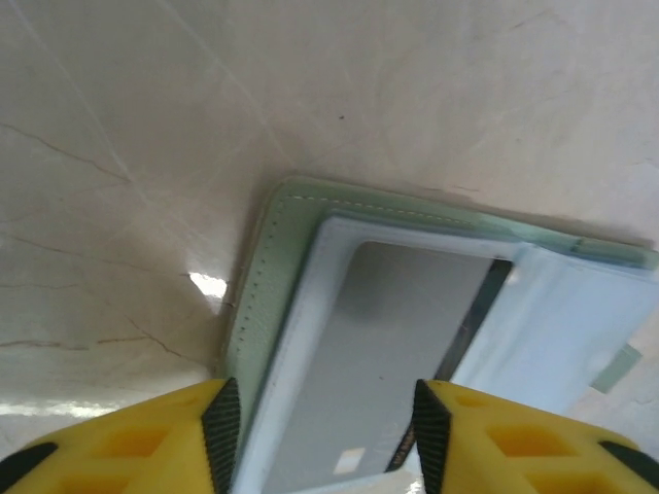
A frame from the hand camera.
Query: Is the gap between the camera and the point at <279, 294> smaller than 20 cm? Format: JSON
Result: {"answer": true}
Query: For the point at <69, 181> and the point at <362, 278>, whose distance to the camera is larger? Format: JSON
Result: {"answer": "point at <362, 278>"}
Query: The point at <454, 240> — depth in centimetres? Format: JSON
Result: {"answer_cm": 10.0}
